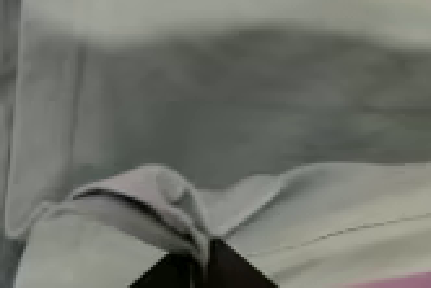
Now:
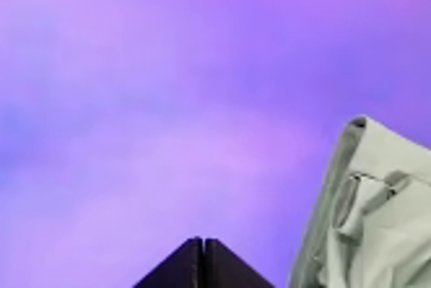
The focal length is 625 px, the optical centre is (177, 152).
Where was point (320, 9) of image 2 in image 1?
out of view
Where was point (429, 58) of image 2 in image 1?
out of view
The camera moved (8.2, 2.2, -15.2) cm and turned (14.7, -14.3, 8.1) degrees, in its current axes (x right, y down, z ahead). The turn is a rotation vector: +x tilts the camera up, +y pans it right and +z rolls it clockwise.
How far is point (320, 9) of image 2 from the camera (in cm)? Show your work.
Same point in image 1: out of view, so can't triangulate
Depth: about 45.2 cm
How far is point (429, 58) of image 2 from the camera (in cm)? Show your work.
Same point in image 1: out of view, so can't triangulate
Depth: about 48.0 cm
